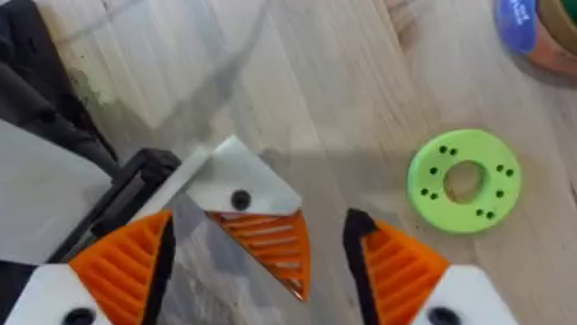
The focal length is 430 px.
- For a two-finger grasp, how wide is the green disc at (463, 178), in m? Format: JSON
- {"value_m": 0.085}
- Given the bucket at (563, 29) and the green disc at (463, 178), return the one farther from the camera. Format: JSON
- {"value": "green disc"}
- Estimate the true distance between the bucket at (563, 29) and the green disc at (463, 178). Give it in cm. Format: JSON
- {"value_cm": 13.7}
